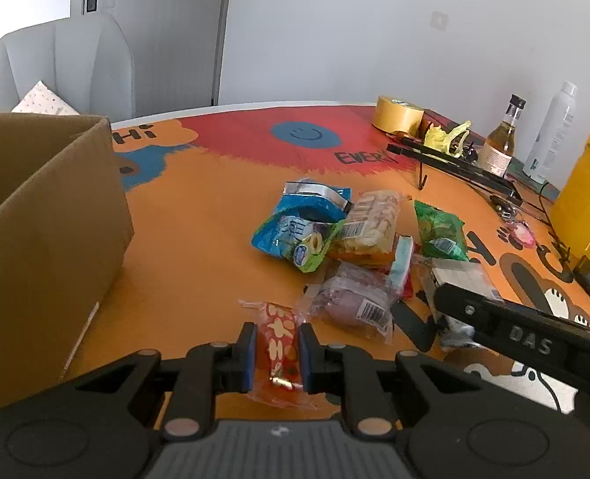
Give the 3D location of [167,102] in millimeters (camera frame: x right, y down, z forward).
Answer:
(-750, -833, 1744)

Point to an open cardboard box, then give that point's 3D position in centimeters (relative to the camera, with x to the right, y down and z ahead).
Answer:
(31, 222), at (-9.7, -0.7, 9.3)

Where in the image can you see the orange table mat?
(203,240)

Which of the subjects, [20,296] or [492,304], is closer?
[20,296]

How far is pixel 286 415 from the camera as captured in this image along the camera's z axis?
0.465 feet

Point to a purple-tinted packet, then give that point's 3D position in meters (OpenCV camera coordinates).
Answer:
(353,302), at (0.033, 0.035, 0.182)

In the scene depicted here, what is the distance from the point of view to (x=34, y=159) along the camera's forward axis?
149 millimetres

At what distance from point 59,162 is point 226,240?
14.3 centimetres

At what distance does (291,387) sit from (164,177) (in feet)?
0.781

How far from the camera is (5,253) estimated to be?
8.0cm

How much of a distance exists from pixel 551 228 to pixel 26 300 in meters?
0.580

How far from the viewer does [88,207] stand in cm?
13.1

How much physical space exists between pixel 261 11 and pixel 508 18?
1.176m

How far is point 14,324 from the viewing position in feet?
0.276

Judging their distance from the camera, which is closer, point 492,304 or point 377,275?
point 492,304

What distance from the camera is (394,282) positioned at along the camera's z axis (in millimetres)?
217

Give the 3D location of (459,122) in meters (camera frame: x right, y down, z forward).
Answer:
(0.456, -0.324, 0.785)

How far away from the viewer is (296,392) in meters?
0.126

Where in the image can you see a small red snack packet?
(280, 346)

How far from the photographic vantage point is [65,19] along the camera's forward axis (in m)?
0.622

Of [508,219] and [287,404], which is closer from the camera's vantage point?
[287,404]
